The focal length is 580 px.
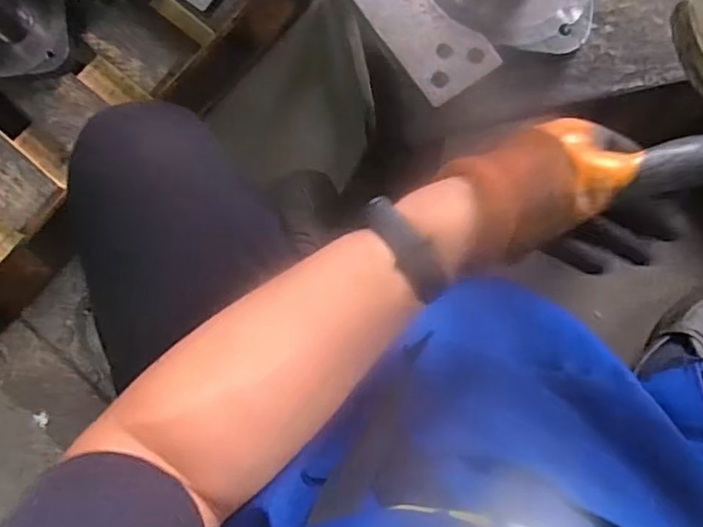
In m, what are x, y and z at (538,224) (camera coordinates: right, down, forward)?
(0.094, -0.020, 0.297)

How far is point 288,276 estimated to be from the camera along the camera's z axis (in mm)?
292

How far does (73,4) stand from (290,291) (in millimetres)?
593

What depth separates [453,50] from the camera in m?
0.447

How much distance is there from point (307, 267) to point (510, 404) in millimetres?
187

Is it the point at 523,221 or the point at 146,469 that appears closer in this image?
the point at 146,469

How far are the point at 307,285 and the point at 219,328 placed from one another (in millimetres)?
48

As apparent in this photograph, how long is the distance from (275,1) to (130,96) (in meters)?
0.228

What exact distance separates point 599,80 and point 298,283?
1.159ft

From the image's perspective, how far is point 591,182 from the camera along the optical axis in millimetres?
291

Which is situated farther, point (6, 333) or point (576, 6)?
point (6, 333)

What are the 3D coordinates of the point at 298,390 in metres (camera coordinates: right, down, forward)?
(-0.026, 0.061, 0.279)

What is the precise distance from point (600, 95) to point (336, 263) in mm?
335

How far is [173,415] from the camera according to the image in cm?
26.4

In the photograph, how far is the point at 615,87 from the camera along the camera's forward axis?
19.43 inches

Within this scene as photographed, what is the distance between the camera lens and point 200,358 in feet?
0.901

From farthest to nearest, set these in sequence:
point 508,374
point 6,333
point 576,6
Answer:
point 6,333 → point 576,6 → point 508,374

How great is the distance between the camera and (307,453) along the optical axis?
34.1cm

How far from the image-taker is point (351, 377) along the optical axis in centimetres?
30.3

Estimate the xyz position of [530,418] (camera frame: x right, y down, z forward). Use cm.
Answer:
(11.5, 10.0, 38.3)

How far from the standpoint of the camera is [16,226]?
669 mm

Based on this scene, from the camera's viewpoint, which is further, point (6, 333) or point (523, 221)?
point (6, 333)

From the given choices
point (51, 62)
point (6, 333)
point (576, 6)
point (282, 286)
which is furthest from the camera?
point (6, 333)
